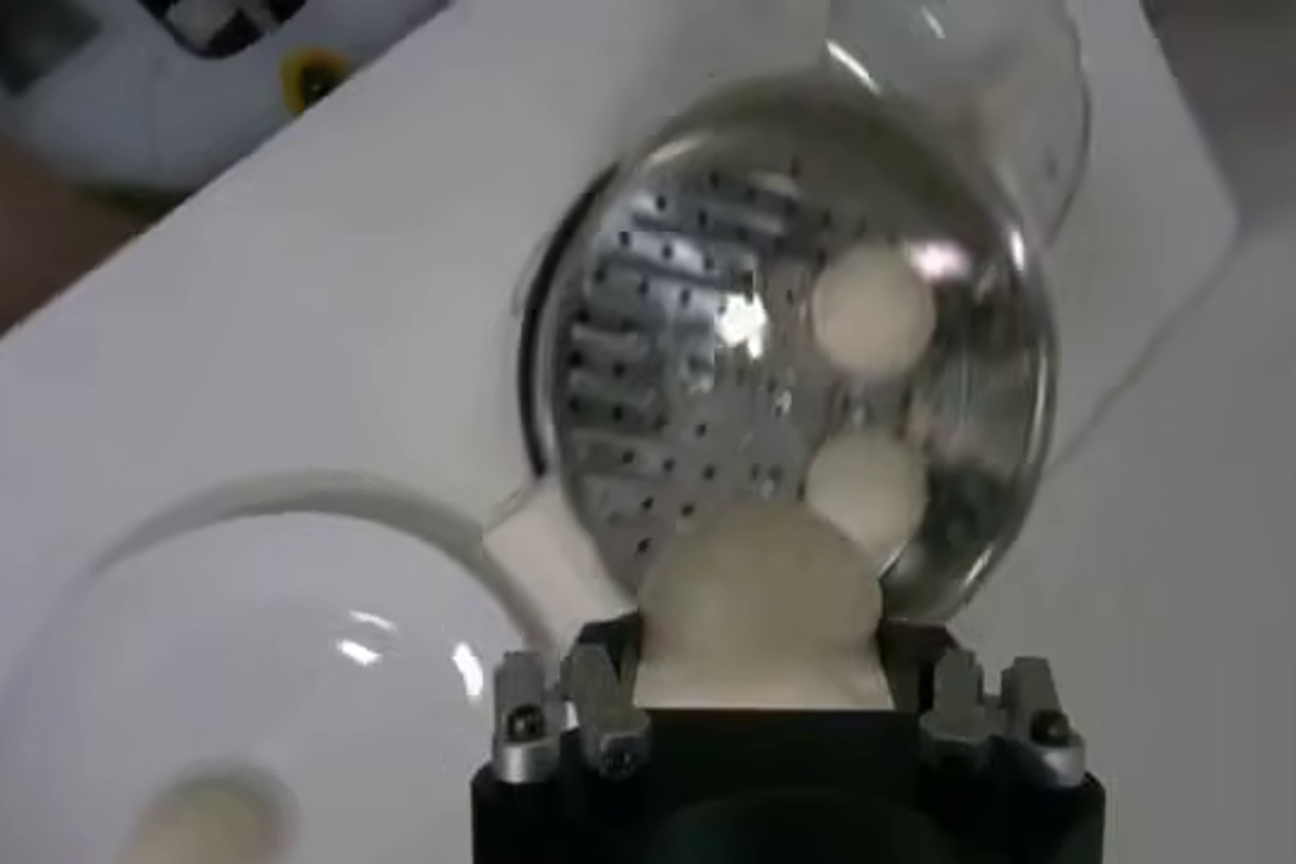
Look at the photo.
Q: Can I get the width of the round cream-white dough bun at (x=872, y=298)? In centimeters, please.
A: 7.3 centimeters
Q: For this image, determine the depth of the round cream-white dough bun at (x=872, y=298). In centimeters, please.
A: 46.5 centimeters
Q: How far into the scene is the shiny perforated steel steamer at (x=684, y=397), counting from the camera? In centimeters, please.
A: 44.1 centimeters
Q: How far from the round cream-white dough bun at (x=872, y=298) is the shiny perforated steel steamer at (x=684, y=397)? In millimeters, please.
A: 127 millimeters
